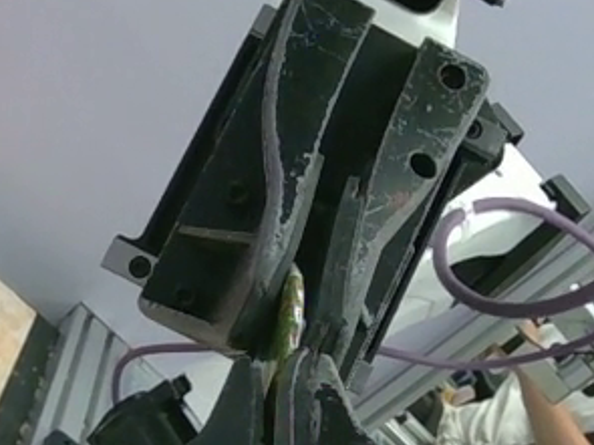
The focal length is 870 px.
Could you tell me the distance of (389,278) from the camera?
0.775ft

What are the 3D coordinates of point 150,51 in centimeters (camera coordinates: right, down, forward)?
(-13.6, -15.7, 80.5)

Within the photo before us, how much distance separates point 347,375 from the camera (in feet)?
0.79

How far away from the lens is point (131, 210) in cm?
86.1

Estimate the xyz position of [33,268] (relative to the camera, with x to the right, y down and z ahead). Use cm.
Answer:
(-26.8, 4.7, 87.6)

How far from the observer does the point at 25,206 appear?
0.85 meters

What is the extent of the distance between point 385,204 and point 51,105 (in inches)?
26.41

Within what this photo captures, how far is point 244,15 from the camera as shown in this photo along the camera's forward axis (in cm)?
79.9

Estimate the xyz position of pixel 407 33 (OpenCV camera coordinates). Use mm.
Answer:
(33, -56, 261)

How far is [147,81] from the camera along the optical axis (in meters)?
0.82

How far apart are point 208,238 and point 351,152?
0.155ft

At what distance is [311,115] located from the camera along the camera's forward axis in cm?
21.2

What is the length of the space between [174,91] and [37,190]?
16.7 centimetres

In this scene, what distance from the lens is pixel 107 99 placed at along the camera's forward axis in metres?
0.82

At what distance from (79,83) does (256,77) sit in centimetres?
62.1

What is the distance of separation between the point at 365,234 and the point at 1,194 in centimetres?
72.0

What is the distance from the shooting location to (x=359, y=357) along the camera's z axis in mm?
249
